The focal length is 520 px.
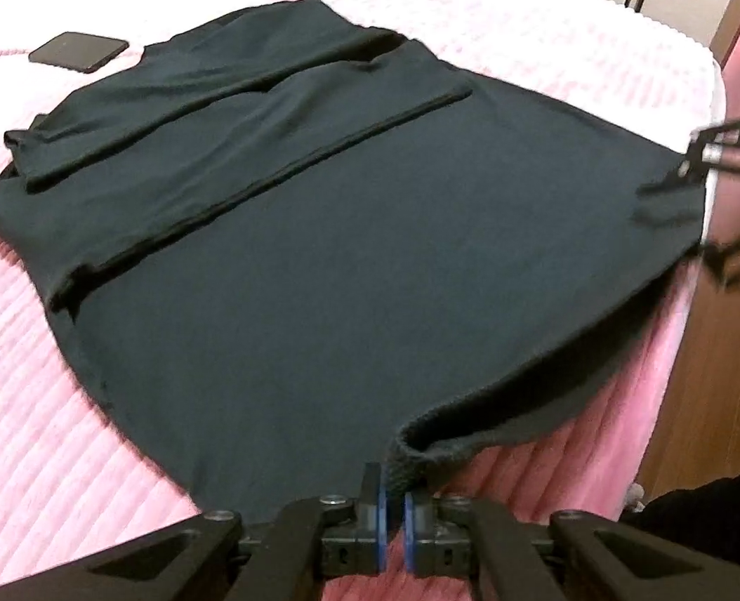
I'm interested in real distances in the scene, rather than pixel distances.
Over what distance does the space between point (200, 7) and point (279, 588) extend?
0.78 m

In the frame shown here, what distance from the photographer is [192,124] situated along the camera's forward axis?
454mm

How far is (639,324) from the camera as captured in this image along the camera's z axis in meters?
0.33

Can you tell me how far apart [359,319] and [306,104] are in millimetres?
243

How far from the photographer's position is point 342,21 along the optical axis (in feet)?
1.82

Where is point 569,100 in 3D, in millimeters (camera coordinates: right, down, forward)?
(218, -230, 525)

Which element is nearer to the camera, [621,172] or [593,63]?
[621,172]

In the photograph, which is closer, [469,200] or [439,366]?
[439,366]

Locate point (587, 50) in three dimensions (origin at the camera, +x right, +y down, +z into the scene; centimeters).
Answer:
(28.9, -35.3, 61.3)

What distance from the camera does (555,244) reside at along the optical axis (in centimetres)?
38.5

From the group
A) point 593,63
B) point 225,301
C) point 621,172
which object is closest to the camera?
point 225,301

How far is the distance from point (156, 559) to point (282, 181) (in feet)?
1.21

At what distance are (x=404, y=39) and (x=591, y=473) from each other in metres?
0.50

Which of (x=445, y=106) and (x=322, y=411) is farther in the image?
(x=445, y=106)

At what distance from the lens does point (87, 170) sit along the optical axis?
0.42 meters

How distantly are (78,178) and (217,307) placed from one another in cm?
21.4

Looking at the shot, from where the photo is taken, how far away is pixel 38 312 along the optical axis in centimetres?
33.4

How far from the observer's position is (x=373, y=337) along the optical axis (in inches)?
13.02

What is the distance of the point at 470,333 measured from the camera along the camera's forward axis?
0.33 metres

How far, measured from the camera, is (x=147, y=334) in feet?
1.07

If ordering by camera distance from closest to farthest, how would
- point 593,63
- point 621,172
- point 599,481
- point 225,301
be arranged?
point 599,481, point 225,301, point 621,172, point 593,63

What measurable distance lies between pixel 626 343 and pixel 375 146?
26.5cm

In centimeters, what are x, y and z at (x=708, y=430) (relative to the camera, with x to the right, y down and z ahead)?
(74.8, 26.9, 95.1)
